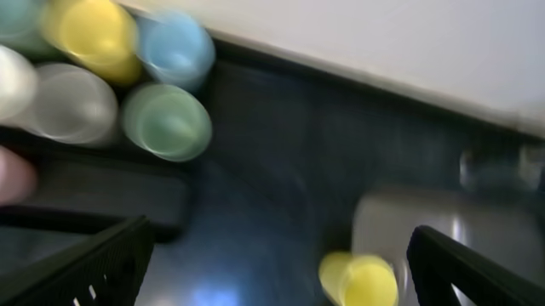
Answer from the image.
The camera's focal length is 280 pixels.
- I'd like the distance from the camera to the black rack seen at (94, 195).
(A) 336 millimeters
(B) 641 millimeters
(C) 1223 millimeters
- (A)
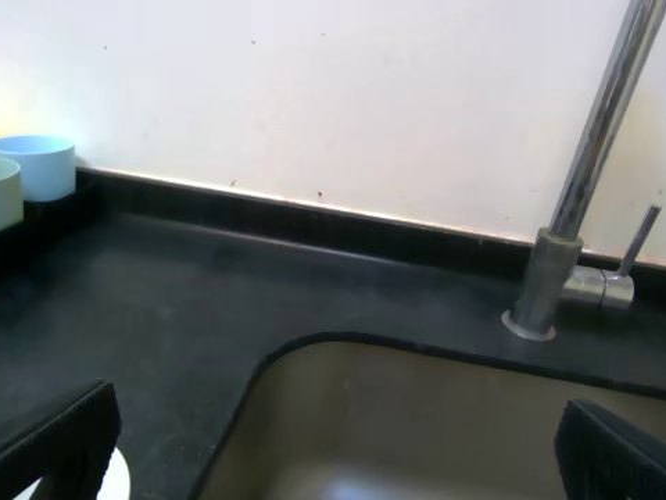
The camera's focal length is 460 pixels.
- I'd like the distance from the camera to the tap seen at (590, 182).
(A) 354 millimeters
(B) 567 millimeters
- (A)
